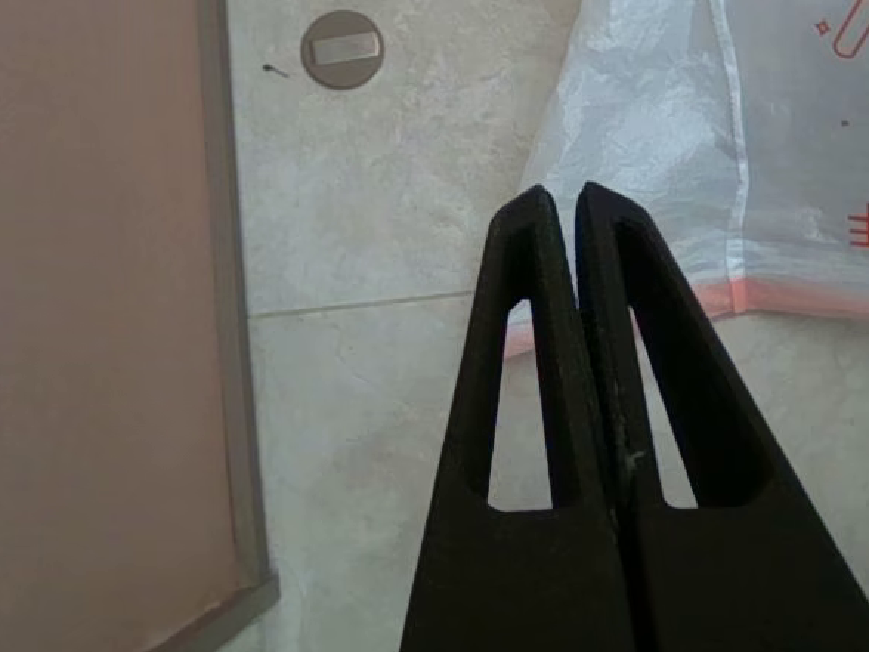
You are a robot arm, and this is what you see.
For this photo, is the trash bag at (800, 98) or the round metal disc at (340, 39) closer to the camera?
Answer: The trash bag is nearer the lens.
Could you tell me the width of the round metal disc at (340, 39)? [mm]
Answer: roughly 60 mm
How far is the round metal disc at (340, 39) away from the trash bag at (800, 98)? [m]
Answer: ~0.323 m
